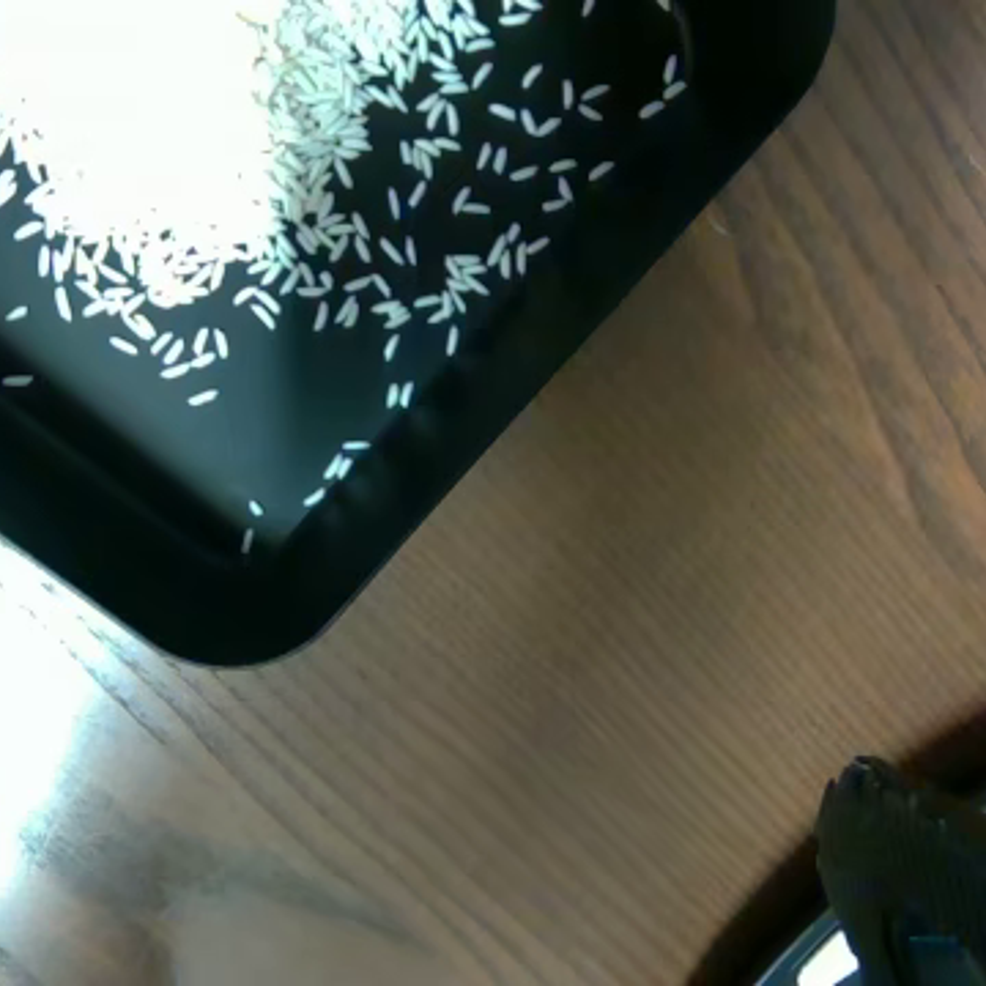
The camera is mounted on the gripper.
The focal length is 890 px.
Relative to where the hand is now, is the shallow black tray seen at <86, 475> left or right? I'd say left.
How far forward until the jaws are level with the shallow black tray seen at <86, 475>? Around 11.1 cm forward.
